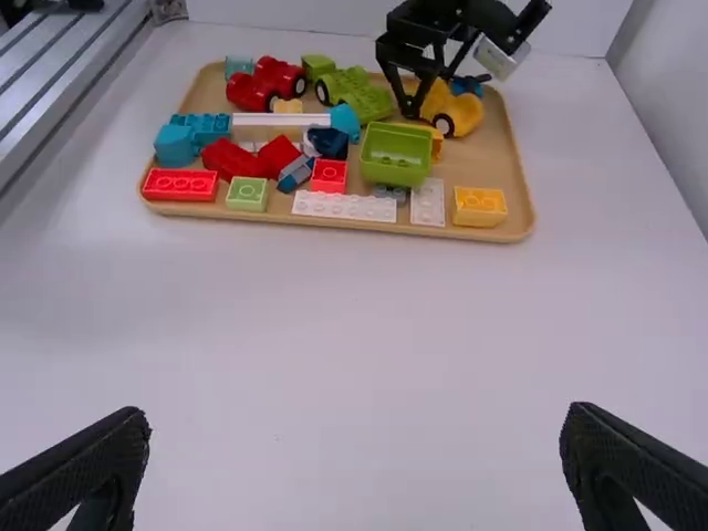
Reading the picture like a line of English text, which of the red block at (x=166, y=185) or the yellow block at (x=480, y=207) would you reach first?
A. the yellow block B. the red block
B
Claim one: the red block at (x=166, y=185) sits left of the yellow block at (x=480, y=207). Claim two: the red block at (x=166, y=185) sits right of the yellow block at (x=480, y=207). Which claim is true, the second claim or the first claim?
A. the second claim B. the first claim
B
